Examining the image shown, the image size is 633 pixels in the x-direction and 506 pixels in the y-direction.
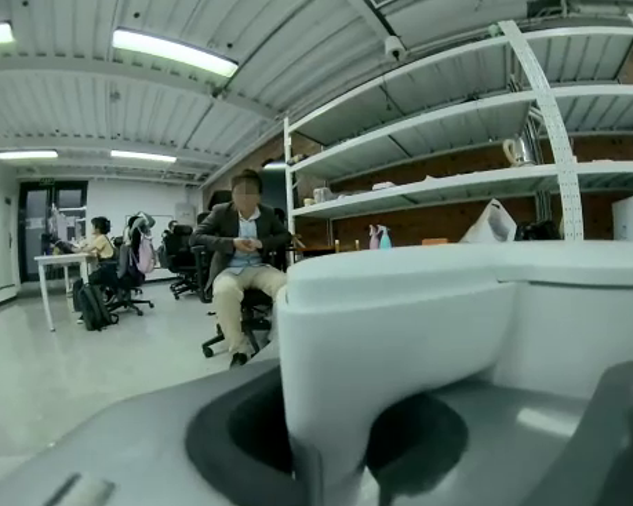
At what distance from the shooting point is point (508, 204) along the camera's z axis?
119.0cm

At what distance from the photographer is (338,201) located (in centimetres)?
148.4

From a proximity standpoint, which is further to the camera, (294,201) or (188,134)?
(188,134)

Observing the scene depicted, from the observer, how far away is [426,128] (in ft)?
3.620

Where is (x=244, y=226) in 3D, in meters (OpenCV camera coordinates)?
(-0.441, -0.161, 1.237)

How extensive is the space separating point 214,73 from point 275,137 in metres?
1.247

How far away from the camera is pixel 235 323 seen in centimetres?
101.0

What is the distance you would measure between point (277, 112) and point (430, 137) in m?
2.487

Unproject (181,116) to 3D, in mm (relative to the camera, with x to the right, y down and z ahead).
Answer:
(-2066, -2083, 2517)

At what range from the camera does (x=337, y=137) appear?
6.552 ft

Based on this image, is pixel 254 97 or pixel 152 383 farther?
pixel 254 97

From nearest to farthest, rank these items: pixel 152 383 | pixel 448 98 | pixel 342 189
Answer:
pixel 152 383 < pixel 448 98 < pixel 342 189

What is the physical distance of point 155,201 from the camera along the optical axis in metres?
3.962

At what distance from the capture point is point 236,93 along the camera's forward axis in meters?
2.273

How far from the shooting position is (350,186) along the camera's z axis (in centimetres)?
206.9

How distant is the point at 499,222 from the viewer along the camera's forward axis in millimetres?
933

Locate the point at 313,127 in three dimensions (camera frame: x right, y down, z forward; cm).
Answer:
(-2.8, -116.7, 175.9)

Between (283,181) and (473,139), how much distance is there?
1.787 metres

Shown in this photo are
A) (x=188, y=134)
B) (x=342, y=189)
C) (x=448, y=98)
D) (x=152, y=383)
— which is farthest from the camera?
(x=188, y=134)

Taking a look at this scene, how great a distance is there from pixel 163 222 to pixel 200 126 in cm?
241.3

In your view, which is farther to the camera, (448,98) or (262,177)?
(262,177)

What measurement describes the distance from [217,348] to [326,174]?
1785 millimetres

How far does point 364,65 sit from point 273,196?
174.1cm
